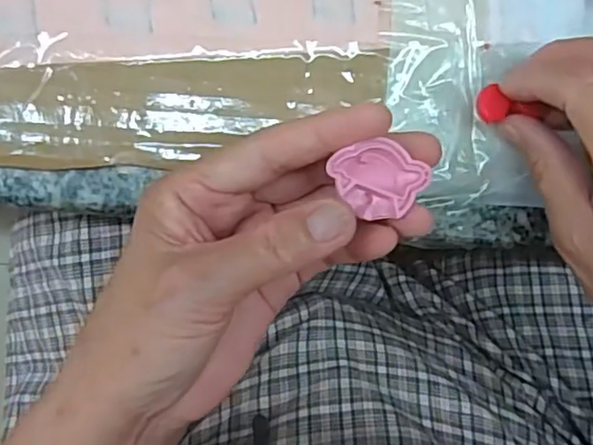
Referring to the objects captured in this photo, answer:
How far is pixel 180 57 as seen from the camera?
0.26 m

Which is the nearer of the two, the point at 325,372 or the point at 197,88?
the point at 197,88

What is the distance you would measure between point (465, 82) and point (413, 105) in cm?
2.5

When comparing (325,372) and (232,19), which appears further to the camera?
(325,372)

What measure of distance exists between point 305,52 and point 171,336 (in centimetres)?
13.1

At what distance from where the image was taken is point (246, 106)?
10.25 inches

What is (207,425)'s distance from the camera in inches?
13.14

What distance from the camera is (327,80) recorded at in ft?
0.86

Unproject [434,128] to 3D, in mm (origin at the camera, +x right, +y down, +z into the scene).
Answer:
(60, -41, 264)

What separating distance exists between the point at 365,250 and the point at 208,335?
63 mm

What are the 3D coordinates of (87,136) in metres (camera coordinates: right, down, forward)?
(-0.084, -0.035, 0.253)

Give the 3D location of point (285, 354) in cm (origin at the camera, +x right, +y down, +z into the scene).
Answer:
(-0.6, 7.5, 35.6)

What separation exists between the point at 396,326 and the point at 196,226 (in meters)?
0.22

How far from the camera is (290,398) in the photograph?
1.137 feet

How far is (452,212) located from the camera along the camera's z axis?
0.28m

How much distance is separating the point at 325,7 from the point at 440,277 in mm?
250

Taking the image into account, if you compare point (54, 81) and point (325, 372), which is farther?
point (325, 372)

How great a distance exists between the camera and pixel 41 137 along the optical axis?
253mm

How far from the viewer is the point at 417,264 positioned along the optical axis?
0.47 m

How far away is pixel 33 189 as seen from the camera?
26.1 cm

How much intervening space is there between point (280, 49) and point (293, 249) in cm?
9.9
